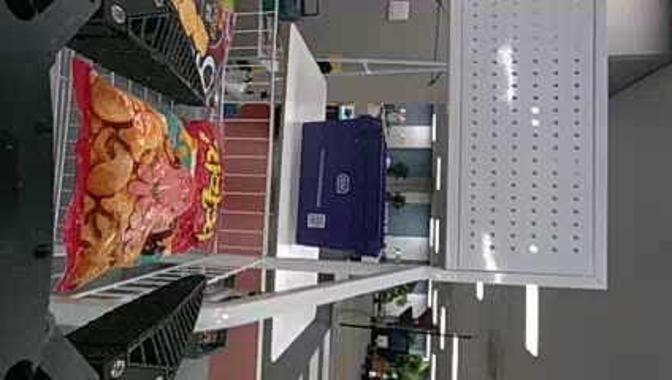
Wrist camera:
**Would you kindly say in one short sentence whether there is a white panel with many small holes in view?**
Yes, there is a white panel with many small holes.

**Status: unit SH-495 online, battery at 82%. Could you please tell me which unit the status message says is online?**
The unit online is SH-495.

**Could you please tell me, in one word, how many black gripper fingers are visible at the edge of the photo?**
Two

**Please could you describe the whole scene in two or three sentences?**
The photo appears sideways and shows a colourful snack bag in a white wire basket, near the black fingers of a gripper. Beyond it, a dark blue box sits on a white surface, and a white perforated panel is nearby. Green plants and bright ceiling lights can be seen in the background.

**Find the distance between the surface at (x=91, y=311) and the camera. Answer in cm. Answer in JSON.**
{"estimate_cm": 22.8}

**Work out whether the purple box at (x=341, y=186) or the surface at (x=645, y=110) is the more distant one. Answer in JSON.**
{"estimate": "surface at (x=645, y=110)"}

